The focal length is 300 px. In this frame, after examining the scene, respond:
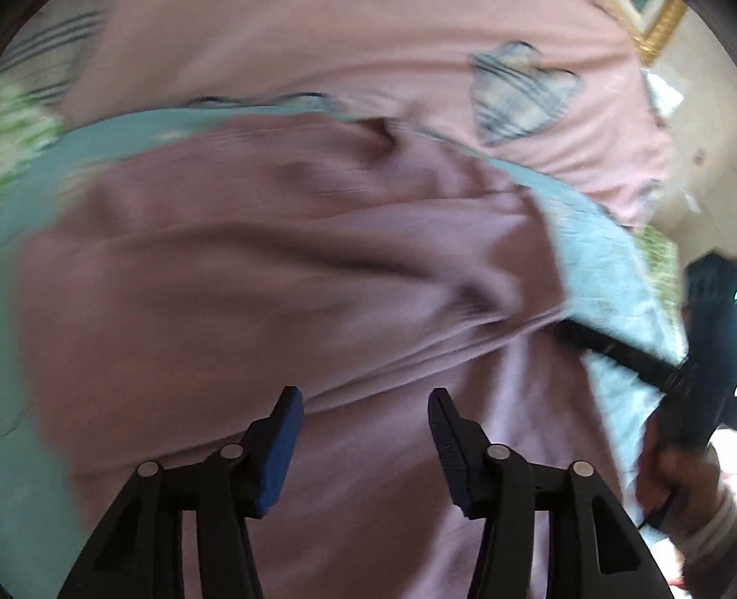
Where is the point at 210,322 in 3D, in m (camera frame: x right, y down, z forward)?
(-0.091, 0.012, 0.157)

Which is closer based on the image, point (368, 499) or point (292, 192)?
point (368, 499)

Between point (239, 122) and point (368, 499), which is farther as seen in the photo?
point (239, 122)

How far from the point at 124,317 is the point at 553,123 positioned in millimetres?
567

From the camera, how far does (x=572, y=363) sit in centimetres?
29.3

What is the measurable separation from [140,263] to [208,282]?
0.060 meters

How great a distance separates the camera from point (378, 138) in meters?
0.291

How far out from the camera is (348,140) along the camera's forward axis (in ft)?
0.922

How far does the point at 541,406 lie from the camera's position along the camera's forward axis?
0.878 feet

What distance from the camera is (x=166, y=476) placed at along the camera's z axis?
0.061 metres

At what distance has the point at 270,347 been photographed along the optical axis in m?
0.163

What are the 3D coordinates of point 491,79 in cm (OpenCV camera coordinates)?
(15.3, -27.9, 28.0)

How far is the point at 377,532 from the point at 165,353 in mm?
173

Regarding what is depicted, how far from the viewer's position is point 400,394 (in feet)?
0.708

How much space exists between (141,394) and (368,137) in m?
0.302

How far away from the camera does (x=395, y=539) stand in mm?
153

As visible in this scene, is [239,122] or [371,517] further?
[239,122]
